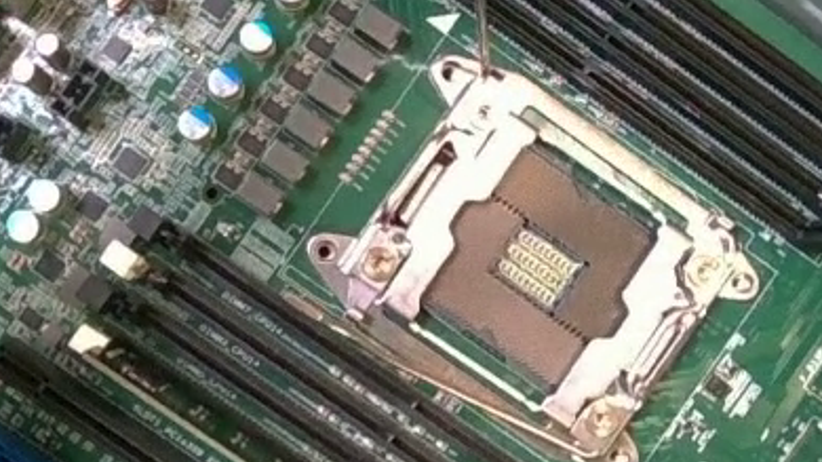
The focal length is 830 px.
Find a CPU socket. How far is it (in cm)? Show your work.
Pixel: (536, 273)
Opposite edges: (401, 180), (666, 367)
Apparent size = sqrt((666 - 401)^2 + (367 - 180)^2) = 324 px
True size: about 8.3 cm
Depth = focal length * true size / apparent size = 830 * 8.3 / 324 = 21.3 cm
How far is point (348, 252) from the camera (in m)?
0.213
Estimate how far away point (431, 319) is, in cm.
21.5
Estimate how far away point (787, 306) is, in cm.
21.8
